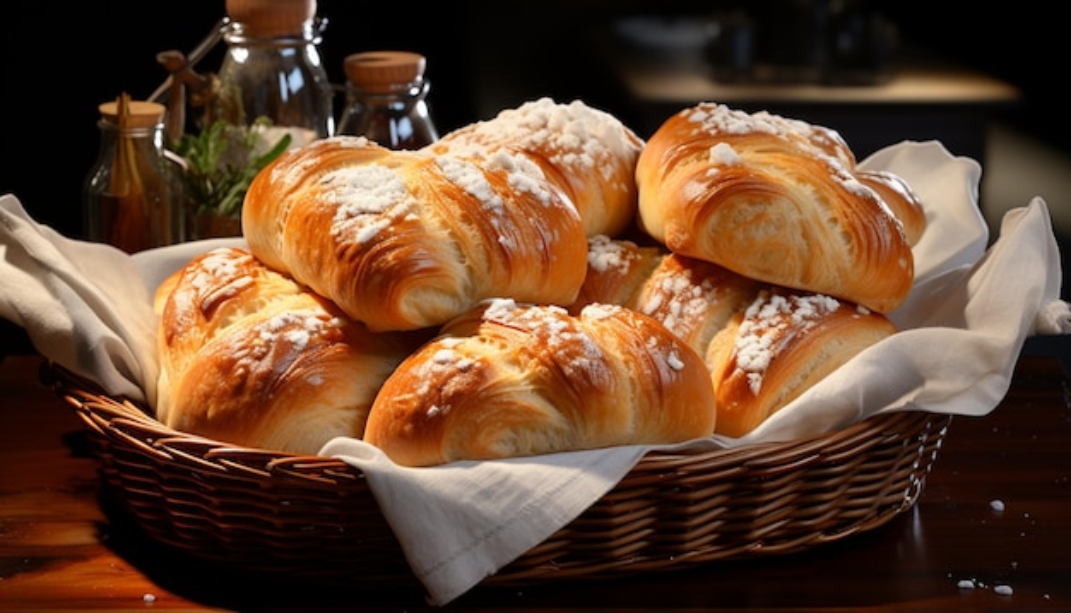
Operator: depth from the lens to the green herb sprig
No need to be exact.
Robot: Approx. 50 inches
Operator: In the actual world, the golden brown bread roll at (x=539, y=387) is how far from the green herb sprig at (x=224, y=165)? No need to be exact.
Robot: Approx. 15 inches
